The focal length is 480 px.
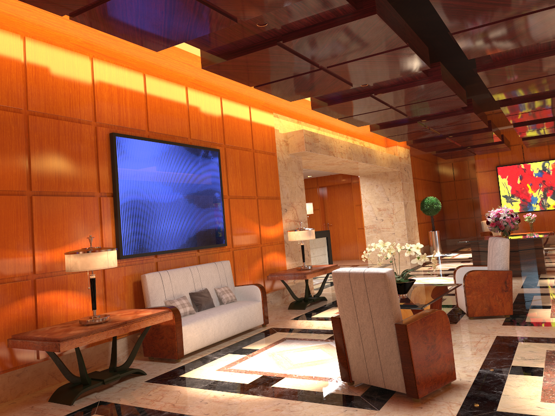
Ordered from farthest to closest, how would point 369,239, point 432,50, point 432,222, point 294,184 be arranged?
1. point 432,222
2. point 369,239
3. point 294,184
4. point 432,50

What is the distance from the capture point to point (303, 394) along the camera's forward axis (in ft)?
12.5

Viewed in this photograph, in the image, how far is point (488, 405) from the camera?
328 centimetres

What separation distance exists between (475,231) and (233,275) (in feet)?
49.9

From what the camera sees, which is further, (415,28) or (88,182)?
(415,28)

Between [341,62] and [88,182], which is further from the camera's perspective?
[341,62]

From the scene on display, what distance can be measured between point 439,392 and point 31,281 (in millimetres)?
3738

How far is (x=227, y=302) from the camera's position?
627 cm

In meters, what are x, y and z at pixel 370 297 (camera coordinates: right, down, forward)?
(0.70, 0.81, 3.59)

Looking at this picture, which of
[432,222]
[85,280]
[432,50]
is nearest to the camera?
[85,280]

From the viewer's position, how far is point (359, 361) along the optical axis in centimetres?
377

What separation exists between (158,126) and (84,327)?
9.45 feet

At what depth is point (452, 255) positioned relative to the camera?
15.2m

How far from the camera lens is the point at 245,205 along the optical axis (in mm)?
7732

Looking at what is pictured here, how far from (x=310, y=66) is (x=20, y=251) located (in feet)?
12.5

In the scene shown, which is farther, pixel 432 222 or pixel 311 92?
pixel 432 222

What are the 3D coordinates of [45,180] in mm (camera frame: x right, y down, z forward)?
(-2310, -81, 4787)

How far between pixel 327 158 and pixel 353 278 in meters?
6.84

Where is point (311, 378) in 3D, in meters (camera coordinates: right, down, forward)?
(0.29, 1.65, 4.17)

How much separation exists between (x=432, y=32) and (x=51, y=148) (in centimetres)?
577

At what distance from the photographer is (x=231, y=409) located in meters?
3.61

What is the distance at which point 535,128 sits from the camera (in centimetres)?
1211

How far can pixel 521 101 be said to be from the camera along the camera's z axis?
9.13 m
